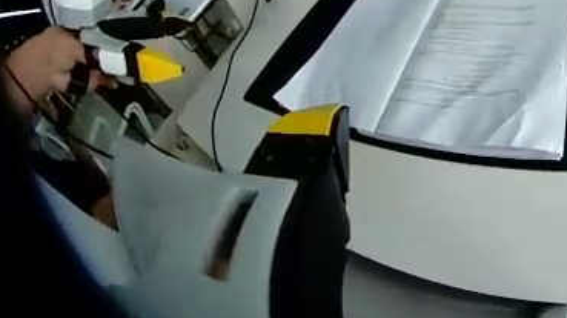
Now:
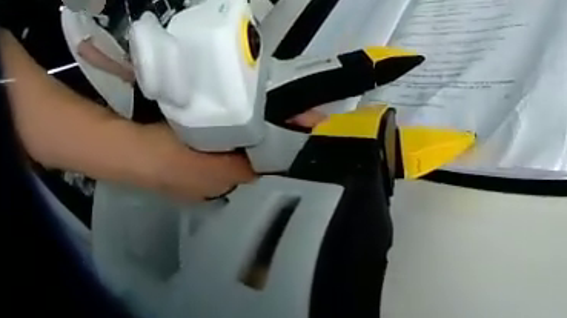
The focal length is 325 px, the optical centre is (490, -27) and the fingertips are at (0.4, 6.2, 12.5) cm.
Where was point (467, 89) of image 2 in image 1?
[482, 96]
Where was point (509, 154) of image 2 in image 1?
[517, 138]
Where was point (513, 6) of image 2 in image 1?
[516, 40]
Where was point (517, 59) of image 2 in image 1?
[520, 77]
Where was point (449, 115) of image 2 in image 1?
[469, 114]
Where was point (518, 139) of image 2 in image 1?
[524, 128]
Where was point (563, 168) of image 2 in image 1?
[554, 150]
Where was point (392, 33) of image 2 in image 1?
[413, 49]
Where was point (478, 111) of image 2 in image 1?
[491, 110]
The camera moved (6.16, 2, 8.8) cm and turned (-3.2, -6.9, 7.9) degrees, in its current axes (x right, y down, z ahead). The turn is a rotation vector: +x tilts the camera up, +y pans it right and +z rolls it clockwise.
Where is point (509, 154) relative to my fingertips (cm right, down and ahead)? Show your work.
Same point in image 1: (517, 138)
Lens distortion: too large to triangulate
Depth by eye ≈ 16.0 cm
Right of the camera ≈ 1.0 cm
Down from the camera ≈ 10.0 cm
From the fingertips = (right, down, depth) - fingertips = (1.0, 10.0, 16.0) - (0.4, 6.2, 12.5) = (0.6, 3.8, 3.5) cm
Between the fingers? no
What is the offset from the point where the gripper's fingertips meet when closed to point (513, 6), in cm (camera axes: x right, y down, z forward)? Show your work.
Same point in image 1: (516, 40)
Lens distortion: small
Corrected for the turn = (516, 40) rotated by (3.2, 6.9, -7.9) degrees = (563, 15)
Disparity in x = 563 - 513 = 50 px
Pixels from centre = 563 - 490 = 73 px
Depth = (focal length · move right - pixels from centre · move ahead) / disparity = (325 · 6.16 - 73 · 8.8) / 50 = (2002 - 642.4) / 50 = 1359.6 / 50 = 27.2 cm
Right of the camera = (x - centre x) · depth / focal length = (513 - 490) · 27.2 / 325 = 1.9 cm
Down from the camera = (y - centre y) · depth / focal length = (6 - (-27)) · 27.2 / 325 = 2.8 cm
From the fingertips = (right, down, depth) - fingertips = (1.9, 2.8, 27.2) - (0.4, 6.2, 12.5) = (1.5, -3.4, 14.7) cm
Between the fingers? no
